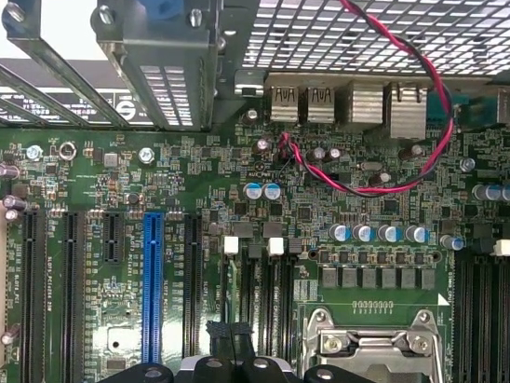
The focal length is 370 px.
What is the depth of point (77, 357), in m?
0.189
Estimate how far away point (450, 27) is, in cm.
11.4
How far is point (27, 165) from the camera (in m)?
0.190
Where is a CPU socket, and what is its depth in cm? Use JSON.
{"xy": [375, 351], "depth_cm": 18.7}
